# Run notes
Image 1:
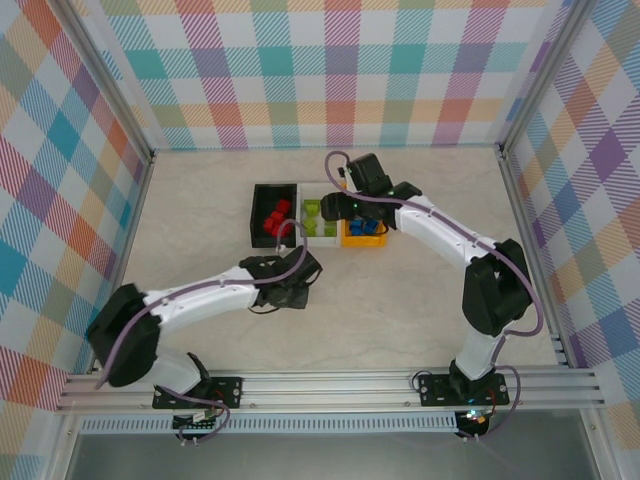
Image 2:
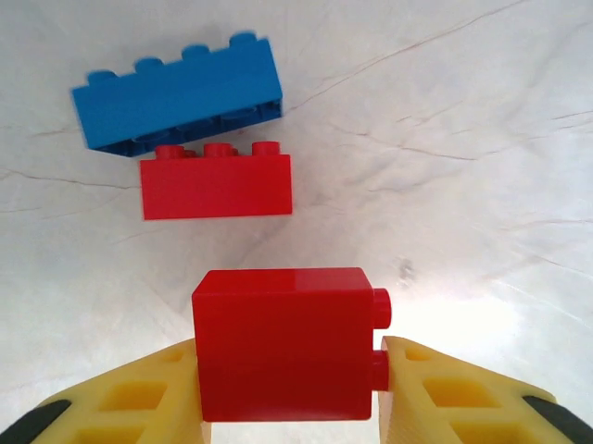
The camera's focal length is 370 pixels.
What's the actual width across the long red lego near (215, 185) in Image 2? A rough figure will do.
The long red lego near (215, 185) in Image 2 measures 0.02 m across.
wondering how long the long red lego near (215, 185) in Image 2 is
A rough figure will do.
The maximum extent of the long red lego near (215, 185) in Image 2 is roughly 0.05 m.
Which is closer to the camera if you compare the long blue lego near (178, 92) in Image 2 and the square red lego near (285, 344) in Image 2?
Comparing the long blue lego near (178, 92) in Image 2 and the square red lego near (285, 344) in Image 2, the smaller distance from the camera belongs to the square red lego.
